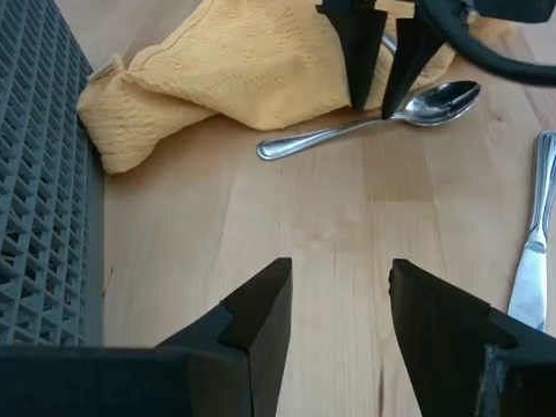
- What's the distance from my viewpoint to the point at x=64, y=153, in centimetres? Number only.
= 23.0
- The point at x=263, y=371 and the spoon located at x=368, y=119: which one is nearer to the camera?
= point at x=263, y=371
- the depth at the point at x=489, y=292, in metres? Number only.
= 0.207
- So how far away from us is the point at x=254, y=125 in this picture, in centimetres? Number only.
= 29.7
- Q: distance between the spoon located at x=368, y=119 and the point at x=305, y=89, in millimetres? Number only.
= 57
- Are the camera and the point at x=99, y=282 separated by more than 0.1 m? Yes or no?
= yes
